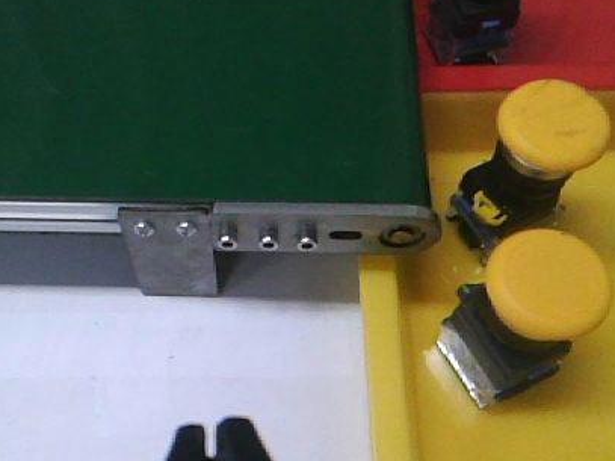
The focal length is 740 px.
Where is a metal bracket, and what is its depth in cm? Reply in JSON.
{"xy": [168, 241], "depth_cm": 28.1}
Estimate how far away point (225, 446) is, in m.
0.10
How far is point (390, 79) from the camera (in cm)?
28.7
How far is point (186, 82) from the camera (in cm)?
29.0
